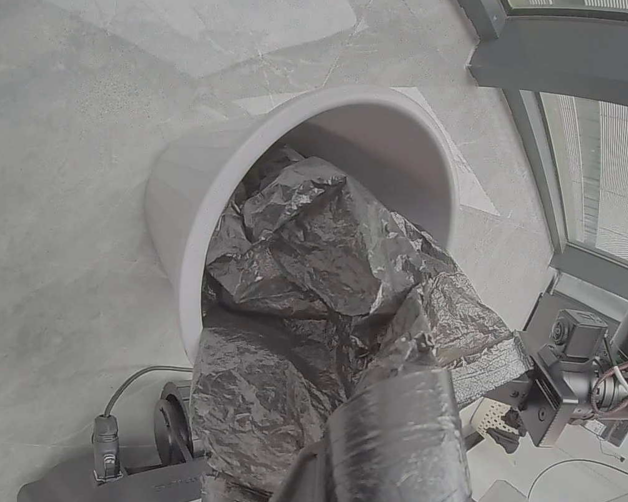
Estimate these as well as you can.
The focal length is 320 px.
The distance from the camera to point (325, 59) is 38.4 cm.
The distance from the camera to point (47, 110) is 23.7 cm.
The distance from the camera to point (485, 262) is 89.9 cm.
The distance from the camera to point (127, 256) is 32.9 cm.
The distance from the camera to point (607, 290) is 124.1 cm.
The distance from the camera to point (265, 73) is 34.9 cm.
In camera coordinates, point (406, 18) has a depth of 42.6 cm.
